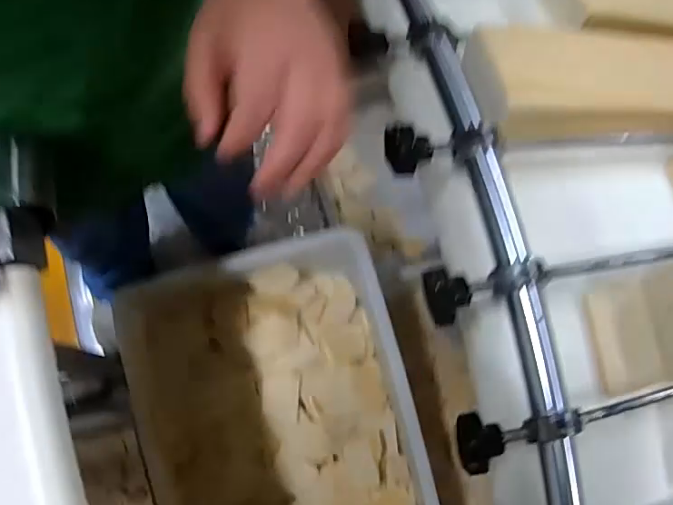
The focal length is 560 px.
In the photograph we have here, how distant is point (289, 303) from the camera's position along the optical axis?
0.88 meters

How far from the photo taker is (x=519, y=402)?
1.066 feet

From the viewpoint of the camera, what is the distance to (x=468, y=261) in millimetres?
373

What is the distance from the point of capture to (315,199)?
1334 mm

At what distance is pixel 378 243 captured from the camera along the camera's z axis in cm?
134.7

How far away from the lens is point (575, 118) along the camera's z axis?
1.332 feet

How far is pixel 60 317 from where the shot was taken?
1.18 metres

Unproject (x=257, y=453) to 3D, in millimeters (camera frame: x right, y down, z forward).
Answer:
(-115, 296, 779)

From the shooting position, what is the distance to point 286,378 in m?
0.82

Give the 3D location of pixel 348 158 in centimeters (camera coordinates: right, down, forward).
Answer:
(3.2, -23.6, 138.4)

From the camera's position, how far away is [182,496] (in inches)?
29.80

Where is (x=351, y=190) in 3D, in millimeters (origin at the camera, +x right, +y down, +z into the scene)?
(38, -153, 1368)
